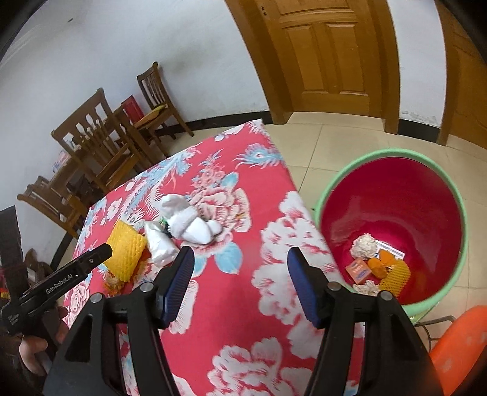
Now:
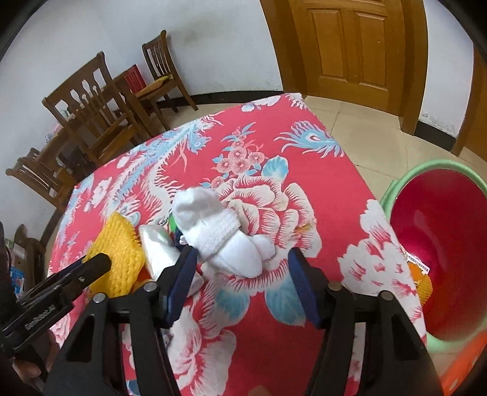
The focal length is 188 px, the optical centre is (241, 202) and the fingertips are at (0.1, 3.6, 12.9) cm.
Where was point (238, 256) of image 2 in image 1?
[196, 231]
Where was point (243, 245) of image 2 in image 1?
[200, 225]
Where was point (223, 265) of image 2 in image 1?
[188, 238]
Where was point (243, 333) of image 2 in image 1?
[202, 281]
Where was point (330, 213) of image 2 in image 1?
[260, 203]
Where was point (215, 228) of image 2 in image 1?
[183, 215]
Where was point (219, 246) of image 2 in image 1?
[186, 225]
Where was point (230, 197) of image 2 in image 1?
[200, 202]
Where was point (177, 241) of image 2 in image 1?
[166, 229]
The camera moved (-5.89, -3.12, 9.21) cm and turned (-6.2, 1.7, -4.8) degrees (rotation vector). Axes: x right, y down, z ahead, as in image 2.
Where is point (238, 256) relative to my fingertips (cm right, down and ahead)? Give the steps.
Match in image 1: (196, 231)
Lens distortion: small
Corrected for the turn = (196, 231) rotated by (6.2, -1.7, 4.8) degrees = (189, 207)
Shift in x = 189 - 238 = -49 px
Pixels from centre = 189 - 241 = -52 px
Depth = (focal length × move right - pixels from centre × move ahead) / shift = (188 × (-5.89) - (-52) × 9.21) / (-49) = (-1107.32 - (-478.92)) / (-49) = -628.4 / (-49) = 12.8 cm
Right of the camera ≈ -0.2 cm
Down from the camera ≈ 3.9 cm
From the fingertips = (right, down, depth) - fingertips = (-0.2, 3.9, 12.8) - (0.1, 3.6, 12.9) = (-0.3, 0.3, -0.1) cm
Is that point where the fingertips would close? yes
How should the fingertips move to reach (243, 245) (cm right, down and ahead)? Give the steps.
Match in image 1: (200, 225)
Lens distortion: small
Corrected for the turn = (200, 225) rotated by (6.2, -1.7, 4.8) degrees = (193, 201)
Shift in x = 193 - 243 = -50 px
Pixels from centre = 193 - 241 = -48 px
Depth = (focal length × move right - pixels from centre × move ahead) / shift = (188 × (-5.89) - (-48) × 9.21) / (-50) = (-1107.32 - (-442.08)) / (-50) = -665.24 / (-50) = 13.3 cm
Right of the camera = (x - centre x) × depth / focal length = (243 - 241) × 13.3 / 188 = 0.1 cm
Down from the camera = (y - centre y) × depth / focal length = (245 - 202) × 13.3 / 188 = 3.0 cm
From the fingertips = (right, down, depth) - fingertips = (0.1, 3.0, 13.3) - (0.1, 3.6, 12.9) = (0.0, -0.6, 0.4) cm
Is that point where the fingertips would close? maybe
